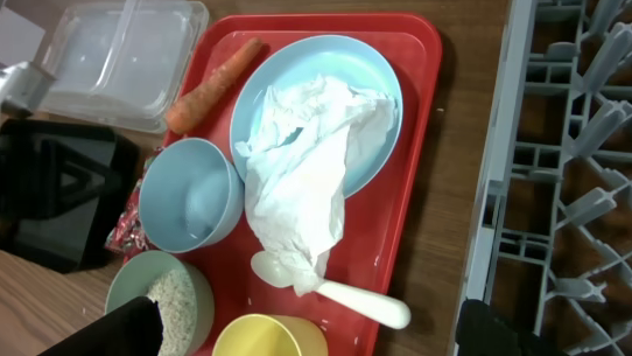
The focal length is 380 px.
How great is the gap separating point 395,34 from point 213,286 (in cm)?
32.1

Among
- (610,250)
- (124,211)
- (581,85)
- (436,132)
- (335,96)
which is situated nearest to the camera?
(610,250)

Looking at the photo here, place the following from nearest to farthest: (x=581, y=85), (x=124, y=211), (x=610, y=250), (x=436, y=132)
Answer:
(x=610, y=250) → (x=581, y=85) → (x=436, y=132) → (x=124, y=211)

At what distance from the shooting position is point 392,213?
34.2 cm

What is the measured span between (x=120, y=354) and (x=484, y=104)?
34.2 centimetres

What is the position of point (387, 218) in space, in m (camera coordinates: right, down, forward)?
(0.065, 0.037, 0.344)

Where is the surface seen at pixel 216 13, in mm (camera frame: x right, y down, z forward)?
(-133, -219, 499)

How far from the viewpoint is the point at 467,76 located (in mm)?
353

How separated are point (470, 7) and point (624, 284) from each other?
0.879 ft

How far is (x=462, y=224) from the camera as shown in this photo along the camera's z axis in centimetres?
32.3

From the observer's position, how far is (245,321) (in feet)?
0.93

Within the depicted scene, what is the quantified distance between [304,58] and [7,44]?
48.5 centimetres

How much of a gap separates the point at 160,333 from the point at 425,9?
38.9cm

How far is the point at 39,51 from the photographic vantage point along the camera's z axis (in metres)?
0.60

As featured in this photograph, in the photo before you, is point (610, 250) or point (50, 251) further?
point (50, 251)

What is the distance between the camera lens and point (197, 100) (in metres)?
0.43

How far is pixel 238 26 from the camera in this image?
46.5 centimetres

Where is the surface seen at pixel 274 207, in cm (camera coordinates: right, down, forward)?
(-3.9, 2.7, 35.3)

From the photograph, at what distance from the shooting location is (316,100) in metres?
0.39

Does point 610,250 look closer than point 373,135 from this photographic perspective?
Yes

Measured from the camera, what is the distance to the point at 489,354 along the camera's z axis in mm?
79

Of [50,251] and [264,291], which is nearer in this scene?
[264,291]

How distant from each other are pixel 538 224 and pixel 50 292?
1.872 ft
